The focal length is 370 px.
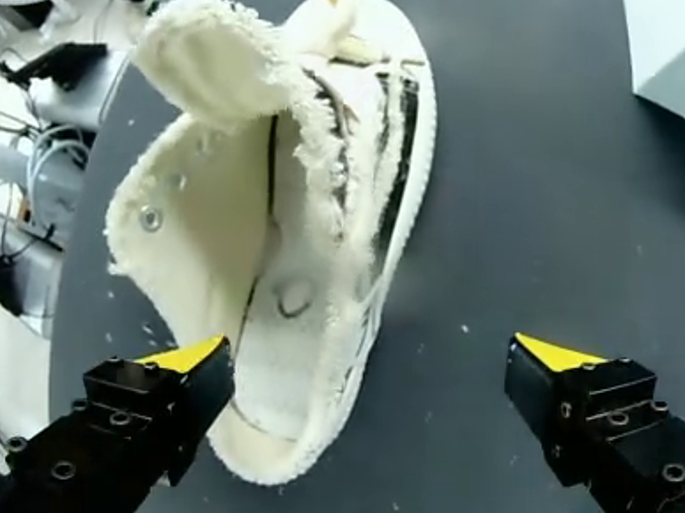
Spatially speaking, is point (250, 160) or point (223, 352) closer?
point (223, 352)

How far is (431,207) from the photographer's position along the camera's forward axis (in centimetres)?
20.3

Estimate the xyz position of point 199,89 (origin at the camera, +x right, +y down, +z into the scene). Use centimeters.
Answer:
(-4.6, -5.1, 10.4)

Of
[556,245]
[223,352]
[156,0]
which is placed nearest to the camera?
[223,352]

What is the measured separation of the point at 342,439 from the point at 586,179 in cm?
21.6

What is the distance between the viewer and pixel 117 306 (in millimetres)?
223

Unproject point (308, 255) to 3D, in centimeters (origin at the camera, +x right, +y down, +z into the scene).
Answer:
(-1.8, 0.0, 19.9)

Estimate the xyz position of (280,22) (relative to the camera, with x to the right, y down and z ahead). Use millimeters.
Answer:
(-46, -160, 220)

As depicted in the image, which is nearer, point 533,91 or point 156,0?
point 533,91

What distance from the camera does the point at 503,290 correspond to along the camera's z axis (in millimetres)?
197

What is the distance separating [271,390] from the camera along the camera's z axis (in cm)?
19.7

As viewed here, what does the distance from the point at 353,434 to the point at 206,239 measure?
0.136 m

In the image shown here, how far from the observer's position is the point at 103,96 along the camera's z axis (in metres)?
0.726

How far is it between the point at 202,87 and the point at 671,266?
0.285m

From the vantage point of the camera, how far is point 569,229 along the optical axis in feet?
0.633

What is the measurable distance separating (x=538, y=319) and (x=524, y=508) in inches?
5.33

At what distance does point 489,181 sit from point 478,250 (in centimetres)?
4.0

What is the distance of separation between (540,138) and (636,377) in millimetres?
174

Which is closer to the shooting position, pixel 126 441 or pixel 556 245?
pixel 126 441

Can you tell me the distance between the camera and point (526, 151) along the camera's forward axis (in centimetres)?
19.8

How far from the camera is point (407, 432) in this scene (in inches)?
7.84

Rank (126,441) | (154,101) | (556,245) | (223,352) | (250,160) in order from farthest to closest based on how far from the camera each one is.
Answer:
(154,101)
(556,245)
(250,160)
(223,352)
(126,441)

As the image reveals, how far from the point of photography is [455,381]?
0.648ft
